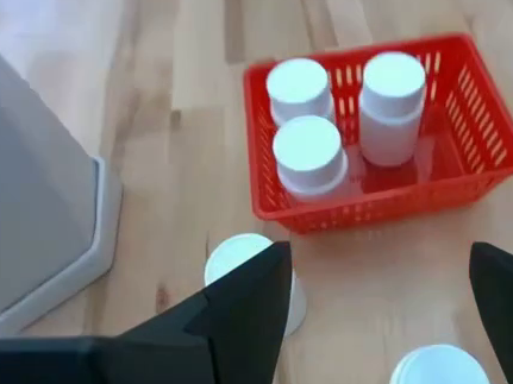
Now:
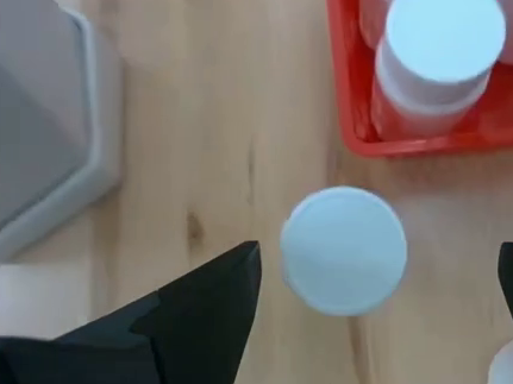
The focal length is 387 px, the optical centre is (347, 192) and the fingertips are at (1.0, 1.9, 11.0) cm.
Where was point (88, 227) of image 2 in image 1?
[83, 303]
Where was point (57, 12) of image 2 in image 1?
[85, 156]
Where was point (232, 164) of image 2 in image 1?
[193, 248]
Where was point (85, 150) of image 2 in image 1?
[89, 243]
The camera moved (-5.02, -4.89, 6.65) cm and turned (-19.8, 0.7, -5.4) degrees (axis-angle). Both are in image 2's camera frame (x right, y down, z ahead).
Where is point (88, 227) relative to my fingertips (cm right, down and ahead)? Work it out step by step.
Match in image 1: (83, 303)
Lens distortion: small
Without the rotation = (83, 303) rotated by (19.8, -0.7, 5.4) degrees = (80, 142)
Shift in y = 142 - 227 = -85 px
Pixels from centre = 142 - 192 = -50 px
Depth = (focal length * move down - pixels from centre * move ahead) / shift = (387 * (-4.89) - (-50) * 6.65) / (-85) = (-1892.43 - (-332.5)) / (-85) = -1559.93 / (-85) = 18.4 cm
Right of the camera ≈ -12.5 cm
Down from the camera ≈ 1.7 cm
Offset = (right, down, depth) - fingertips = (-12.5, 1.7, 18.4) - (1.0, 1.9, 11.0) = (-13.5, -0.2, 7.4) cm
Between the fingers? no
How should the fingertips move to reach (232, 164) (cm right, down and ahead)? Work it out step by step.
Match in image 1: (193, 248)
Lens distortion: small
Without the rotation = (193, 248) rotated by (19.8, -0.7, 5.4) degrees = (187, 97)
Shift in y = 97 - 164 = -67 px
Pixels from centre = 97 - 192 = -95 px
Depth = (focal length * move down - pixels from centre * move ahead) / shift = (387 * (-4.89) - (-95) * 6.65) / (-67) = (-1892.43 - (-631.75)) / (-67) = -1260.68 / (-67) = 18.8 cm
Right of the camera = (x - centre x) * depth / focal length = (232 - 347) * 18.8 / 387 = -5.6 cm
Down from the camera = (y - centre y) * depth / focal length = (164 - 192) * 18.8 / 387 = -1.4 cm
Offset = (right, down, depth) - fingertips = (-5.6, -1.4, 18.8) - (1.0, 1.9, 11.0) = (-6.6, -3.3, 7.8) cm
Between the fingers? no
